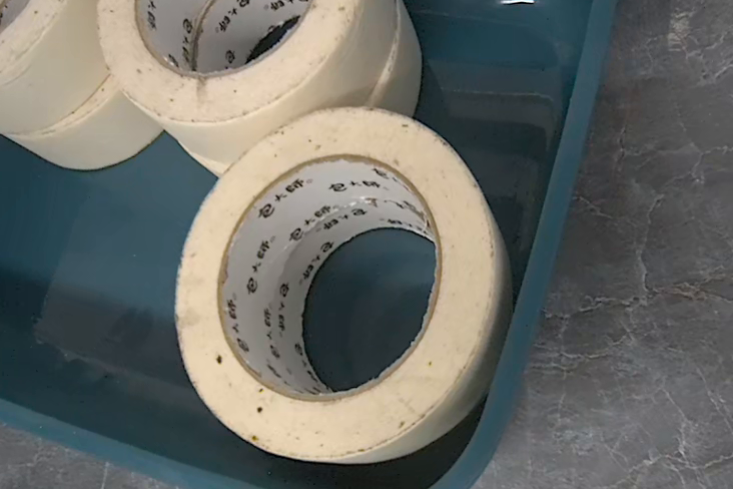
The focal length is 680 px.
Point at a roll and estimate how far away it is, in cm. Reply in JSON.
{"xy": [346, 174], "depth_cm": 24.7}
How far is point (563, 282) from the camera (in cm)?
28.4
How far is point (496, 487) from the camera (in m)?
0.273
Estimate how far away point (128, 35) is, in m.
0.271
